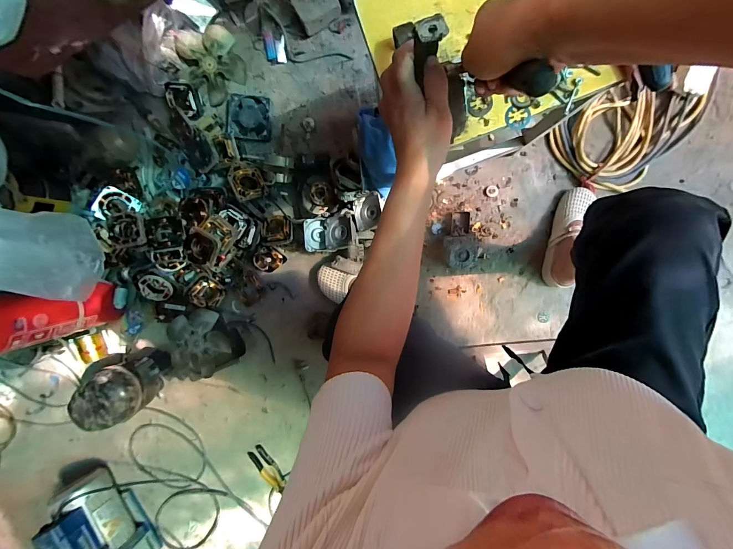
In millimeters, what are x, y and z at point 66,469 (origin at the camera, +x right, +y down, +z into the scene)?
(-889, 577, 966)

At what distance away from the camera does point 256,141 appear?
0.90m

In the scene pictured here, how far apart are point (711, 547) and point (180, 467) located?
47.98 inches

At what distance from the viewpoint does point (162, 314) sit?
3.046ft

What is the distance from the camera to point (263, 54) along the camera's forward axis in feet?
2.85

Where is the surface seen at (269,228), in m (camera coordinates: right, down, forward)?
(-0.264, -0.126, 0.886)

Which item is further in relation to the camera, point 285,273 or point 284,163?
point 285,273

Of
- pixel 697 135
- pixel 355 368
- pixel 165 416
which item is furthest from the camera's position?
pixel 165 416

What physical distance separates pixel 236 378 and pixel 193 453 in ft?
0.91

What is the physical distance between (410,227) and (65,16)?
0.41 meters

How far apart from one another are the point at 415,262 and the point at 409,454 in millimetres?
190

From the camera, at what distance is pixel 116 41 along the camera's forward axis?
770mm

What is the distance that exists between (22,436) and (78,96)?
103.1cm

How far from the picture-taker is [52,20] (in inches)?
12.71

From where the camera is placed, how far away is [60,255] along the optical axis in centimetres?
43.3

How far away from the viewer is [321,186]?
2.879 feet

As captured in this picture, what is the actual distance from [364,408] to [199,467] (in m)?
0.98

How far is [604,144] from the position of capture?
828 mm

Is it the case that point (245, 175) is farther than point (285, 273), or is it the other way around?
point (285, 273)

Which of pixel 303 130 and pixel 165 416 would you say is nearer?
pixel 303 130

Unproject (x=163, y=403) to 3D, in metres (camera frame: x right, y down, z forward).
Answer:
(-0.595, 0.377, 0.953)

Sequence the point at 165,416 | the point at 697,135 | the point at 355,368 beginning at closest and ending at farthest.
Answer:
1. the point at 355,368
2. the point at 697,135
3. the point at 165,416

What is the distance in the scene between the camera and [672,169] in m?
0.81
